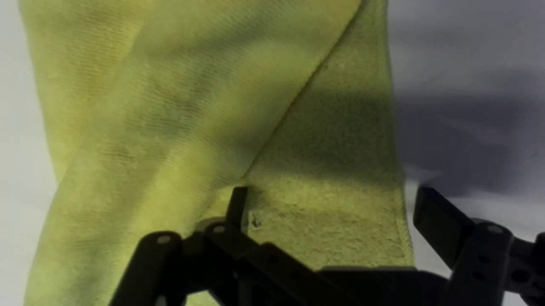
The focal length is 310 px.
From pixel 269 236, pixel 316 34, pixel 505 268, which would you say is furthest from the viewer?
pixel 269 236

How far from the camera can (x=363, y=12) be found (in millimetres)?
130

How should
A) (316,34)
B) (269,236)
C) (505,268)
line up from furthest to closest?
(269,236) → (316,34) → (505,268)

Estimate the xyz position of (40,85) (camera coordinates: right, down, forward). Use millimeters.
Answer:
(-115, -35, 155)

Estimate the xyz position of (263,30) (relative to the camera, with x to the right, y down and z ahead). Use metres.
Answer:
(-0.004, -0.052, 0.129)

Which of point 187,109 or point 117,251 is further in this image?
point 117,251

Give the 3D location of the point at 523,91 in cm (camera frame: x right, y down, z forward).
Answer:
(10.8, -2.8, 13.5)

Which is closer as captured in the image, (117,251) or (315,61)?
(315,61)

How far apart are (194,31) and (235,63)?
0.021 m

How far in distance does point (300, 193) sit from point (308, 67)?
62 millimetres

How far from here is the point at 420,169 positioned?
0.151 m

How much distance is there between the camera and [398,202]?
157 mm

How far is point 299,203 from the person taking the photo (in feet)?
0.529

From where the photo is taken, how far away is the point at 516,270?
0.106 m

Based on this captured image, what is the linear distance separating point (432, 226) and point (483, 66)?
0.073 m

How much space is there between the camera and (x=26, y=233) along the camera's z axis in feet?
0.637

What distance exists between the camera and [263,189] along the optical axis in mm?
161

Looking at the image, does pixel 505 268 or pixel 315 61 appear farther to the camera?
pixel 315 61

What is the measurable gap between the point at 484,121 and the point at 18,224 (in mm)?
264

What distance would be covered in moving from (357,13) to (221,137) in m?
0.080

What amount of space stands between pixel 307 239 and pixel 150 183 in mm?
86

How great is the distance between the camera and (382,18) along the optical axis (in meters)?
0.131

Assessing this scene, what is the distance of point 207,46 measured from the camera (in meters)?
0.131
